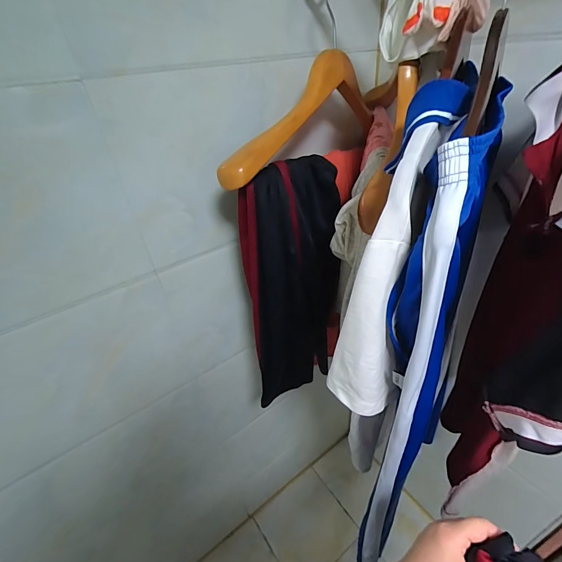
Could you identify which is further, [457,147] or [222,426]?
[222,426]

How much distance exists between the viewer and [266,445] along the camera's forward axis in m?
1.062

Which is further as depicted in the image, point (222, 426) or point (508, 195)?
point (222, 426)

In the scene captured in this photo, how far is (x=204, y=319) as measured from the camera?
0.709 meters

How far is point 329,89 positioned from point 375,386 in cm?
43.2

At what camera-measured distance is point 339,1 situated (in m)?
0.573

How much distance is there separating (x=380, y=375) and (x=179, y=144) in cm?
46.0

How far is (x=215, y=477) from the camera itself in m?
0.966

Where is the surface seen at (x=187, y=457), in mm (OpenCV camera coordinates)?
(-244, 463, 847)

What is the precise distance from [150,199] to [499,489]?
1122 mm

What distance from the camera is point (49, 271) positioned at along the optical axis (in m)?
0.623

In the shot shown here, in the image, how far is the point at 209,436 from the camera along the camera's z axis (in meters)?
0.865

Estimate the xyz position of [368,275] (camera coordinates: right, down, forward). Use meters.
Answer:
(0.086, -0.005, 0.311)

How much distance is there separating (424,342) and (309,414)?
925 mm

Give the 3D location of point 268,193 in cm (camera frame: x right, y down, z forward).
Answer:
(-1.8, -13.3, 48.8)

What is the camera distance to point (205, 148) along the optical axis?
55.4cm

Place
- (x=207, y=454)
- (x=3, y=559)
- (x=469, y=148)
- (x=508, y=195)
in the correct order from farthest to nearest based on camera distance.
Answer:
1. (x=207, y=454)
2. (x=3, y=559)
3. (x=508, y=195)
4. (x=469, y=148)

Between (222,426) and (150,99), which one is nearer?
(150,99)

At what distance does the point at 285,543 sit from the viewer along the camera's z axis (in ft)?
3.846

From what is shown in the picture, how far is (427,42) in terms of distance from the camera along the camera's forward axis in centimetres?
37.6

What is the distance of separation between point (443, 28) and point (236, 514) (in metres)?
1.433

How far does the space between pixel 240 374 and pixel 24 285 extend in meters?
0.501

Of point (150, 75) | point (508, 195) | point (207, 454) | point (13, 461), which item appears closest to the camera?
point (150, 75)
